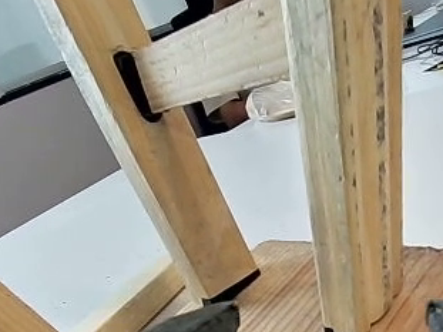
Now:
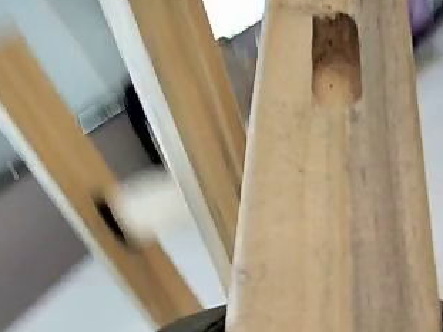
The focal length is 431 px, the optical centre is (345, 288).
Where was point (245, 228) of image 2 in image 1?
moved
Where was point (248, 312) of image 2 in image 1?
moved
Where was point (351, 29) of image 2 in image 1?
out of view
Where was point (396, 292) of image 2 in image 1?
moved
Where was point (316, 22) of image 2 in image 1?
out of view
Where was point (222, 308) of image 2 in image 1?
on the gripper
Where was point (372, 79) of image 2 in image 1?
out of view
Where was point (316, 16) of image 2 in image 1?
out of view
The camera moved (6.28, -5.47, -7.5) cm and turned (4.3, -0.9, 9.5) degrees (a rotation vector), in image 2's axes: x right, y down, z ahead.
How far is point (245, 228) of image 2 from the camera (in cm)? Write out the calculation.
Match in image 1: it moved, so can't triangulate
Depth by eye ≈ 8.8 cm
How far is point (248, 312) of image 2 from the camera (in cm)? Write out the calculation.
Match in image 1: it moved, so can't triangulate
Depth by eye ≈ 8.0 cm
